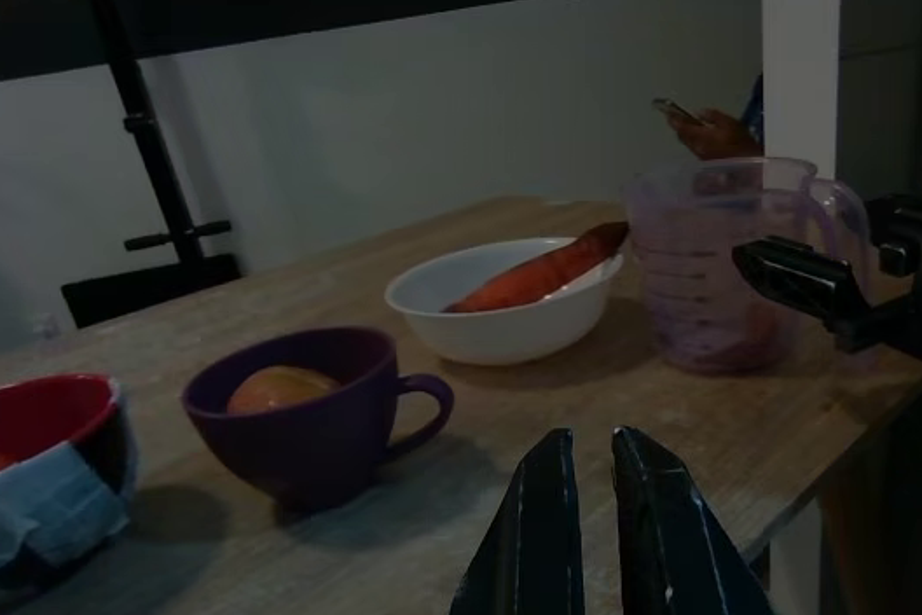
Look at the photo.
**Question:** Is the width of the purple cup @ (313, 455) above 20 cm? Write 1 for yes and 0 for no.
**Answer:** 0

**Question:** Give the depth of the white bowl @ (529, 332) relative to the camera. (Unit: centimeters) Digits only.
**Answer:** 42.3

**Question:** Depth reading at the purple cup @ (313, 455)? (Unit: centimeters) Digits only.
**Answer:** 30.6

